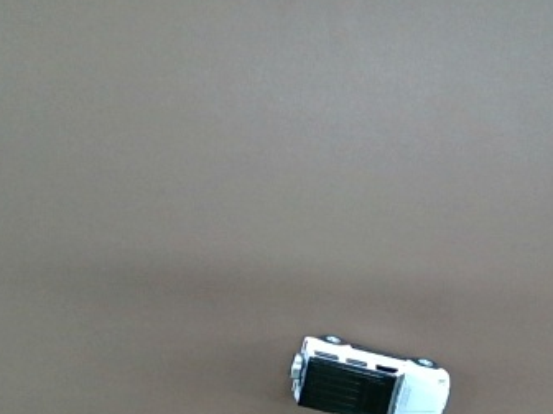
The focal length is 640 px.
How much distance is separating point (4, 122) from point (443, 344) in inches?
16.01

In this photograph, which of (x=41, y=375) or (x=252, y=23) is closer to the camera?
(x=252, y=23)

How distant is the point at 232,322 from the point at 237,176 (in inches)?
4.83

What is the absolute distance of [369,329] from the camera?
0.528m

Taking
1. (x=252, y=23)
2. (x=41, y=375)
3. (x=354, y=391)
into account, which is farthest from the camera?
(x=41, y=375)

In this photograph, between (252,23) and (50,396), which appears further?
(50,396)

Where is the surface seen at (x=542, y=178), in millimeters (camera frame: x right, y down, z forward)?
(216, -23, 506)

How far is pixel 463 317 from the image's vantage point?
52.0 centimetres

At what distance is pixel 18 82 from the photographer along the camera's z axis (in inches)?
21.20

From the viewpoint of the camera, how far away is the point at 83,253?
0.544 meters

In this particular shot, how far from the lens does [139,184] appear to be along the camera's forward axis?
21.09 inches

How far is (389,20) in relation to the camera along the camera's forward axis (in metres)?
0.509

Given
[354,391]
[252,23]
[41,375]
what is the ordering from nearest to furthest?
[354,391], [252,23], [41,375]

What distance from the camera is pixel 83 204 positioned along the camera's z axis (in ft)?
1.774

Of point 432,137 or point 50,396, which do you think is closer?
point 432,137

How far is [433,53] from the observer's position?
507mm

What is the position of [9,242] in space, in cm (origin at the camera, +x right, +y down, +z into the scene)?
(-22.2, 3.0, 54.8)

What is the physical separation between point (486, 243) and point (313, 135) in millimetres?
167

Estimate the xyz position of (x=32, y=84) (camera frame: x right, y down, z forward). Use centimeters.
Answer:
(-19.6, -9.8, 53.8)

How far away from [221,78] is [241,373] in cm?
24.6

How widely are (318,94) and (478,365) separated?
0.262 meters

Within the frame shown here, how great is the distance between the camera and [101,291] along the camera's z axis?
1.787 ft

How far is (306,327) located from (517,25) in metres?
0.298
